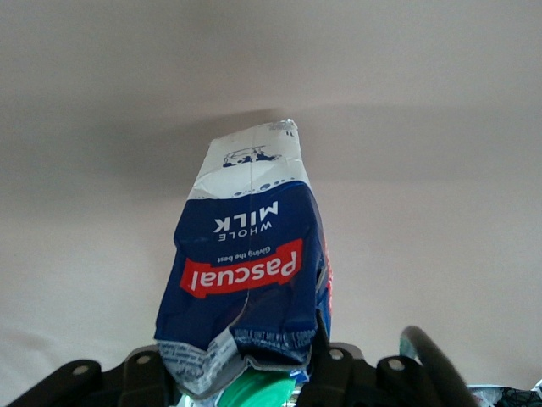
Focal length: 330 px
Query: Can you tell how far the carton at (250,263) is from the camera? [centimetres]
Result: 13 centimetres or so.
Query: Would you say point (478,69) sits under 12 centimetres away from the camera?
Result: No.
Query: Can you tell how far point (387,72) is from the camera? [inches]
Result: It's roughly 12 inches from the lens.
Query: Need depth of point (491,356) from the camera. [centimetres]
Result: Around 62 centimetres.
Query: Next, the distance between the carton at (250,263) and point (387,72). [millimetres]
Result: Best guess: 246 millimetres.
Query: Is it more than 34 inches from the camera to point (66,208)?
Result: No.
